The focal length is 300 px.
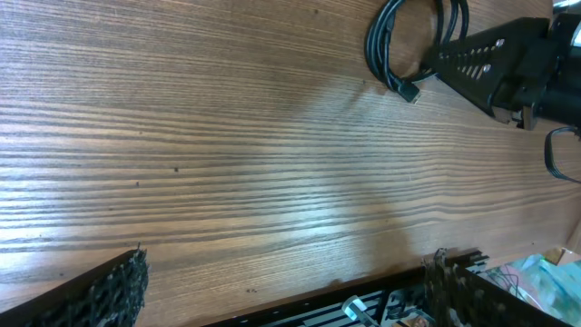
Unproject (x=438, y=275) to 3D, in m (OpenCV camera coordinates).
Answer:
(0.045, 0.034, 0.090)

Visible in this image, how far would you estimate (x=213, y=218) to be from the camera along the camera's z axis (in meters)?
0.268

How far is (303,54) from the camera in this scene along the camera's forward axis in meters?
0.245

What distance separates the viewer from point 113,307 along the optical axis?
79mm

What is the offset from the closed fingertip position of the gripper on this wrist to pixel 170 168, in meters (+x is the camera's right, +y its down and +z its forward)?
(-0.095, -0.031, 0.139)

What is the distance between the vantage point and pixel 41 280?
225mm

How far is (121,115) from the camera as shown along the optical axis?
20.5 cm

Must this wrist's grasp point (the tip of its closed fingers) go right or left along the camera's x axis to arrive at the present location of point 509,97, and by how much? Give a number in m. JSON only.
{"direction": "right", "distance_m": 0.164}

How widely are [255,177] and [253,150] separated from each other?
0.027 meters

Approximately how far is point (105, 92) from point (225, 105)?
8.2cm

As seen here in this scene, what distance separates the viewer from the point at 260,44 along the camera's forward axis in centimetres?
22.7

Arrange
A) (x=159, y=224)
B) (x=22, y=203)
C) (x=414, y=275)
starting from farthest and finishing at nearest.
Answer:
(x=414, y=275), (x=159, y=224), (x=22, y=203)

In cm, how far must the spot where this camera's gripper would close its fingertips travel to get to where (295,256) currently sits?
24.7

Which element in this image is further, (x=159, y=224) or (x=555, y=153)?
(x=555, y=153)

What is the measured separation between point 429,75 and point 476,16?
92 mm

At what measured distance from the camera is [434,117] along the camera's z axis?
1.124ft

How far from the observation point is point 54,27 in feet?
0.568

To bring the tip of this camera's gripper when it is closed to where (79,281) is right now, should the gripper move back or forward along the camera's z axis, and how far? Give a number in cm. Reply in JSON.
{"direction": "back", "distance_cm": 2.6}

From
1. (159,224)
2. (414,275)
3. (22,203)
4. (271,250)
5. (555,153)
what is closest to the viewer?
(22,203)

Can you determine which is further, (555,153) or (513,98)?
(555,153)

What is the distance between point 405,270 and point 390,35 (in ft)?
1.110

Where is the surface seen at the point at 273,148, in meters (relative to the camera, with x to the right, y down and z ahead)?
(-0.016, -0.015, 0.267)

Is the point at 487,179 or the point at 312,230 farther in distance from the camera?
the point at 487,179

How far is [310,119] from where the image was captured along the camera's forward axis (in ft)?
0.892

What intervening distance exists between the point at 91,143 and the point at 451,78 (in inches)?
11.47

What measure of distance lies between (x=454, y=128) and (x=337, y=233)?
0.197m

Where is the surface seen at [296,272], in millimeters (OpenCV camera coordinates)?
(6, 125, 343)
